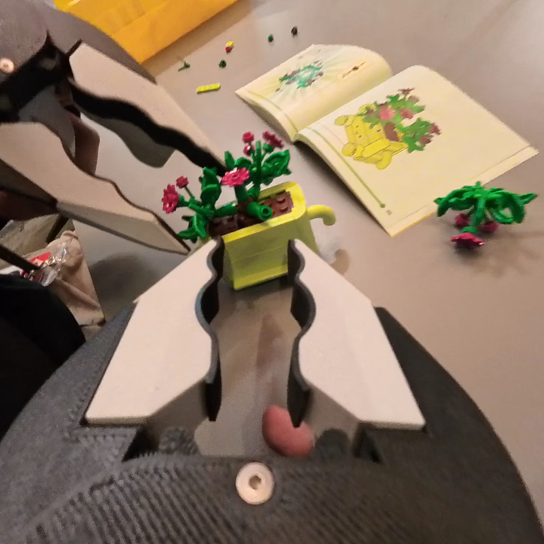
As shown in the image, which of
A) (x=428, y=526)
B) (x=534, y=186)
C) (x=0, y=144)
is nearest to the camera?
(x=428, y=526)

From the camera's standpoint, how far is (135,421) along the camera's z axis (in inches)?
2.43

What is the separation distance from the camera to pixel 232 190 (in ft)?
0.813

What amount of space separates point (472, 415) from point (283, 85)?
320mm

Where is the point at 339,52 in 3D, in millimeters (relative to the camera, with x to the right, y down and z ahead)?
(64, -214, 301)

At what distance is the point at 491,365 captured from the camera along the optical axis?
5.72 inches

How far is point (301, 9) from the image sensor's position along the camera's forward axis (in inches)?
16.62

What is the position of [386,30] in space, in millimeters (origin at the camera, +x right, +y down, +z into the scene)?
(118, -251, 326)

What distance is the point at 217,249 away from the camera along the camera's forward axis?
0.122 metres

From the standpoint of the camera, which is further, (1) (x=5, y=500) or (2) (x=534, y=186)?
(2) (x=534, y=186)

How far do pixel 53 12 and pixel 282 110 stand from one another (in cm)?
17.3

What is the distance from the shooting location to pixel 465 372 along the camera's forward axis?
0.481 ft

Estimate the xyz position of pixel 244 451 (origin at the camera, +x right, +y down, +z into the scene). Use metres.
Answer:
(-0.014, 0.088, 0.154)

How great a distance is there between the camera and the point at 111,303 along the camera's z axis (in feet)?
0.762

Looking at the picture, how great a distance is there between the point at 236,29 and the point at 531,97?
404mm

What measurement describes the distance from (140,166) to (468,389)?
33.8 centimetres

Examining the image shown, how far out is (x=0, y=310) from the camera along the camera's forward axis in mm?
246

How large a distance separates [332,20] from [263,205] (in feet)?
1.127

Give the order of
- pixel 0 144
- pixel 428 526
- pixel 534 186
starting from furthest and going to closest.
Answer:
pixel 534 186 > pixel 0 144 > pixel 428 526

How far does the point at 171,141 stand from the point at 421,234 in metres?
0.156

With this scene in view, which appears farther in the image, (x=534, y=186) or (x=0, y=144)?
(x=534, y=186)

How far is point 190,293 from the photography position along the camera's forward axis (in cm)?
9.6
